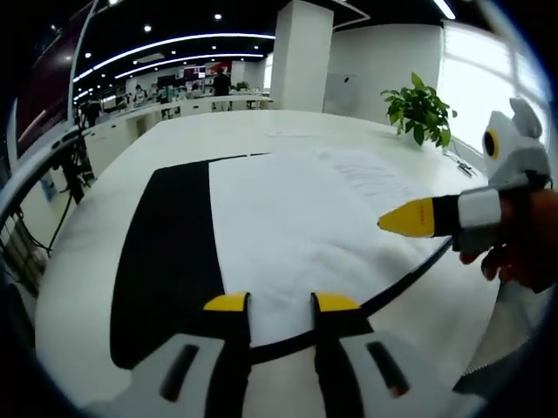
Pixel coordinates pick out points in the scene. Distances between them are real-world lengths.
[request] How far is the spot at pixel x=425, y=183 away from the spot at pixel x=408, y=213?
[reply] 33.5 cm
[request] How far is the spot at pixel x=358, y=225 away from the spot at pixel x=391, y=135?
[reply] 91.5 cm
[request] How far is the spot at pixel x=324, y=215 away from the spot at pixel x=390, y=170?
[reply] 23.7 cm
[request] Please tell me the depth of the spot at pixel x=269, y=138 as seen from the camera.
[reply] 44.2 cm
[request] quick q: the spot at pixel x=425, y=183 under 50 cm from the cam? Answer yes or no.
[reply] yes
